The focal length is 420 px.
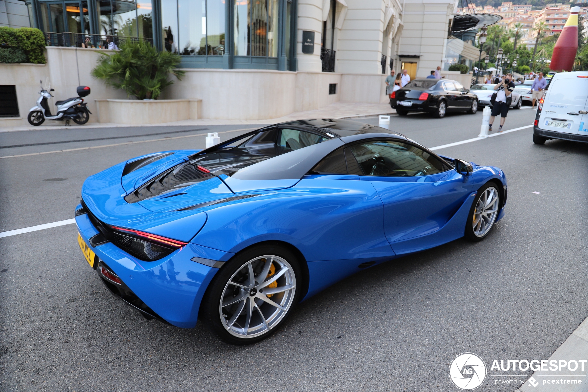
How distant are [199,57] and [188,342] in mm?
14901

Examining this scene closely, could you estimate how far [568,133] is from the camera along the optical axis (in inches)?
392

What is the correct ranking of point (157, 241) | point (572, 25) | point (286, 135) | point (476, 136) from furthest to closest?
point (572, 25)
point (476, 136)
point (286, 135)
point (157, 241)

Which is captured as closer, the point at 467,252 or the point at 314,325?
the point at 314,325

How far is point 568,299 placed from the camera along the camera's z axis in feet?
11.3

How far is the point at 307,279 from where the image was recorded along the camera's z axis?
291cm

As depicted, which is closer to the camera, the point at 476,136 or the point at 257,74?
the point at 476,136

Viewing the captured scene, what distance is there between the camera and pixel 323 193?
2.93m

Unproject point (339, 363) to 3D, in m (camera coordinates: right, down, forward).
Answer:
(0.28, 1.05, 2.60)

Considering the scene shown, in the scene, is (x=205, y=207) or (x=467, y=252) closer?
(x=205, y=207)

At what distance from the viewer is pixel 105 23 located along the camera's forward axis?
16.5 m

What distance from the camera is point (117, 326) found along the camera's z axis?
9.53 ft

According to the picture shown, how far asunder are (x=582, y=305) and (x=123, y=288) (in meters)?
3.47

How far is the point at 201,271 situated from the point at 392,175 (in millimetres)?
1869

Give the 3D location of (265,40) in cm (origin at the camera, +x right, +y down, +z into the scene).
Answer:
(-113, -612, 1639)

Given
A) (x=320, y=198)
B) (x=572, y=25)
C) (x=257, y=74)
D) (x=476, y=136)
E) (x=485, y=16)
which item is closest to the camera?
(x=320, y=198)

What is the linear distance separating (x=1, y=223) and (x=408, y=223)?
14.8ft

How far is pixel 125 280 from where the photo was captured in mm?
2428

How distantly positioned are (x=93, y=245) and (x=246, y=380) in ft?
4.17

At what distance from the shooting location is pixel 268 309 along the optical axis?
286 cm

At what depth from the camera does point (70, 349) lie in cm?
264

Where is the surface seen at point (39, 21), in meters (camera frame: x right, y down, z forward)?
(-10.52, -7.20, 17.16)

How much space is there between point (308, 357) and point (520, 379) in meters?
1.29
